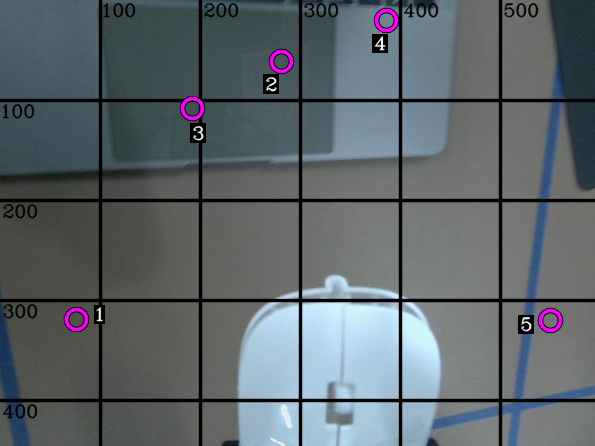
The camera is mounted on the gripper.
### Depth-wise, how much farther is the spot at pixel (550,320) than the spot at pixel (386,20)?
4.1 inches.

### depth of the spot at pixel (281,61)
10.4 inches.

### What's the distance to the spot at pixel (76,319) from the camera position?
10.9 inches.

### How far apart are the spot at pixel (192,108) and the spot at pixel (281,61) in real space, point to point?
2.4 inches.

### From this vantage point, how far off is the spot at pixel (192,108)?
10.1 inches.

